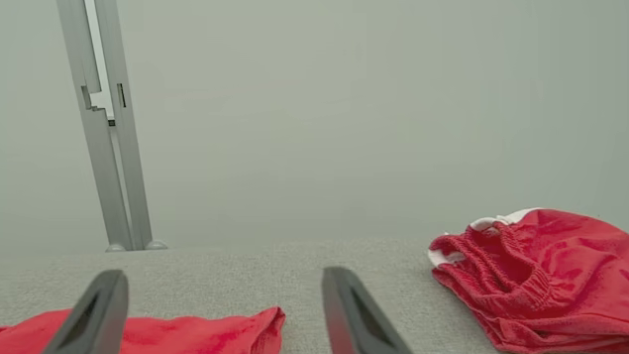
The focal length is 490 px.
A string stretched from the spot at pixel [371, 240] to the spot at pixel [27, 202] would measure 58.2 cm.
In this photo, of the spot at pixel [27, 202] and the spot at pixel [371, 240], the one closer to the camera is the spot at pixel [371, 240].
Of the spot at pixel [570, 298] and the spot at pixel [498, 172], the one sitting further away is the spot at pixel [498, 172].
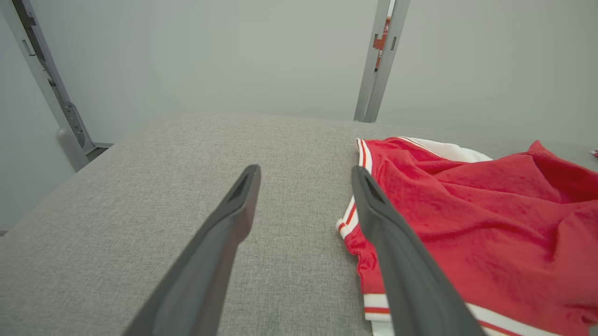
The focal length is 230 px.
A string stretched from the spot at pixel [460, 27] to the spot at pixel [361, 159] would measure 61.5 cm.
In this photo, of the spot at pixel [47, 29] and the spot at pixel [361, 159], the one closer to the camera is the spot at pixel [361, 159].
Of the spot at pixel [460, 27] and the spot at pixel [349, 215], the one sitting further away is the spot at pixel [460, 27].
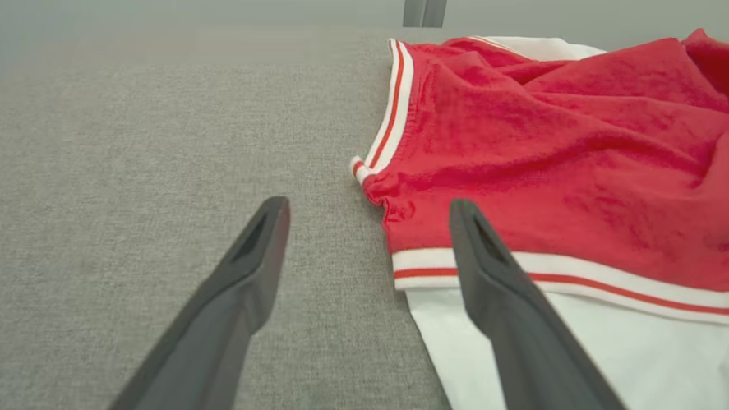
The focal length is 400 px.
A string stretched from the spot at pixel [204, 96] to the spot at pixel [703, 388] would measure 32.4 cm.
Of the spot at pixel [694, 48] and the spot at pixel [237, 172], the one sitting further away is the spot at pixel [694, 48].
